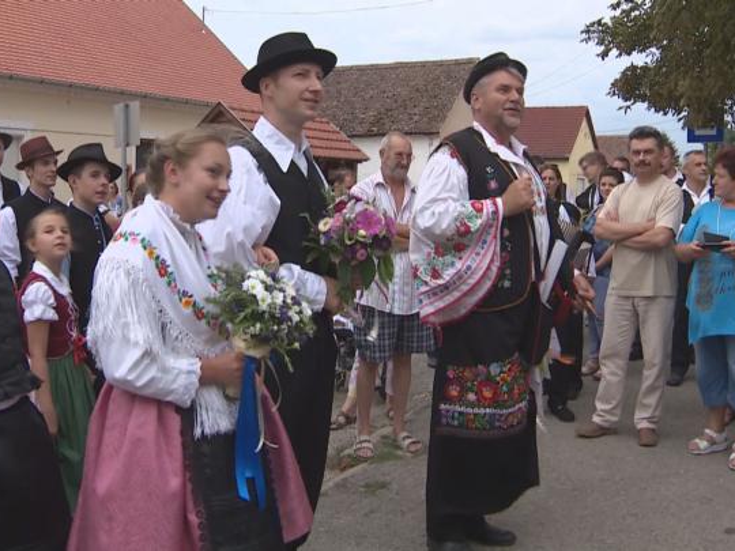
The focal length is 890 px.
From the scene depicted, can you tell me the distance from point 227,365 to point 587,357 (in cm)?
706

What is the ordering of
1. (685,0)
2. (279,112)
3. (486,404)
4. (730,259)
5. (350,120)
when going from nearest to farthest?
(279,112), (486,404), (730,259), (685,0), (350,120)

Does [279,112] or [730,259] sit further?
[730,259]

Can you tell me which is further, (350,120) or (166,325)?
(350,120)

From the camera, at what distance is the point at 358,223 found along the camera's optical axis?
330cm

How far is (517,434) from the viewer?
4.32 meters

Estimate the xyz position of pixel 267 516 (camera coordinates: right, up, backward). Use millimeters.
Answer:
(-325, -782, -2880)

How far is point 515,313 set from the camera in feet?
13.9

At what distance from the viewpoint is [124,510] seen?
2545 mm

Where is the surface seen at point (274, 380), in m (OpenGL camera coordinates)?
(-0.36, -0.40, -3.38)

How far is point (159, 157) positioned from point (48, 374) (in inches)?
67.9

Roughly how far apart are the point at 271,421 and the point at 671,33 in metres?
11.1

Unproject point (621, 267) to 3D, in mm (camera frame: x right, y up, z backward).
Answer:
(1761, 57, -6285)

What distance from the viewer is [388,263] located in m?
3.49

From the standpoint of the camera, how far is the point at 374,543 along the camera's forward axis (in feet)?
14.9

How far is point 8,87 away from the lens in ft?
56.5

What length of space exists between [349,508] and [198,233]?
101 inches

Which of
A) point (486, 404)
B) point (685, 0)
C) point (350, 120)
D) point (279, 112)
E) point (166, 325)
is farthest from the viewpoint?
point (350, 120)

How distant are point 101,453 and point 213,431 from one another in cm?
34

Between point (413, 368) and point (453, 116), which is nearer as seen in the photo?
point (413, 368)

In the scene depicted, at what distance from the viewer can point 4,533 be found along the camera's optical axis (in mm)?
2982

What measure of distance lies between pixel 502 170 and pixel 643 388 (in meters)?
2.68

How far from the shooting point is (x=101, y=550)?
2.56 m
